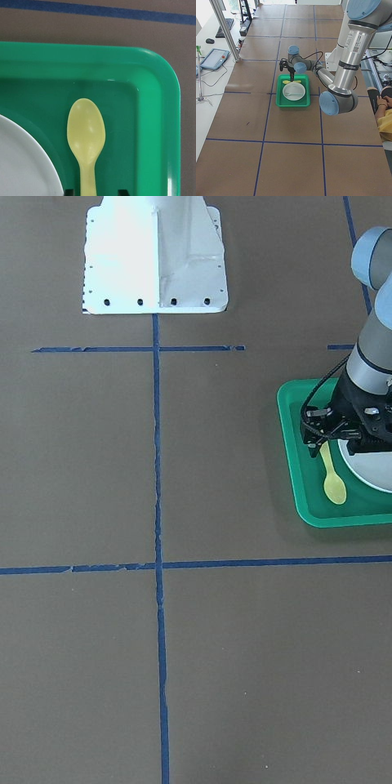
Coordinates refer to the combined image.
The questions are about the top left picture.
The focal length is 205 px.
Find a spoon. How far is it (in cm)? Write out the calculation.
Position in the image: (86, 134)
Edge pixels: (69, 147), (103, 147)
Size in pixels = 103 - 69 = 34 px
Actual size ≈ 2.9 cm
Depth = focal length · actual size / size in pixels = 205 · 2.9 / 34 = 17.5 cm
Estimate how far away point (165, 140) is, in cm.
16.7
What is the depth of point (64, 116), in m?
0.191
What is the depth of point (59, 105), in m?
0.191
